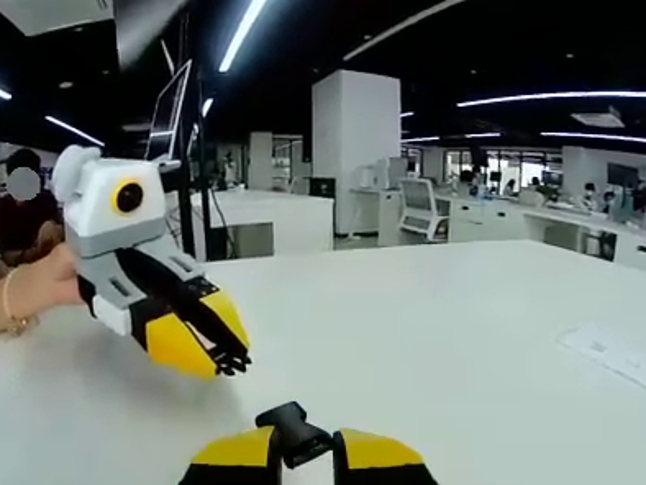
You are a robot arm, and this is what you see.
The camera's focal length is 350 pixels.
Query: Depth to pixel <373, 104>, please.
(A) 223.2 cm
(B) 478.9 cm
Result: B
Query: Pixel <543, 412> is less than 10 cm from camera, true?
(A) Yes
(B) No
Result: B
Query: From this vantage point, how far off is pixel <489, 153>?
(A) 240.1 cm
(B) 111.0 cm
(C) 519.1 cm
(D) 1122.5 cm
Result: C
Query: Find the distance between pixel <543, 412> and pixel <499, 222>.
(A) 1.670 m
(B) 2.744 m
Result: B
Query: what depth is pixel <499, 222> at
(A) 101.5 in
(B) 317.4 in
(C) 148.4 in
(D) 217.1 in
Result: A
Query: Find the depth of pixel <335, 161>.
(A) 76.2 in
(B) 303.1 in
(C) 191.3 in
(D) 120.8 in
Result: C
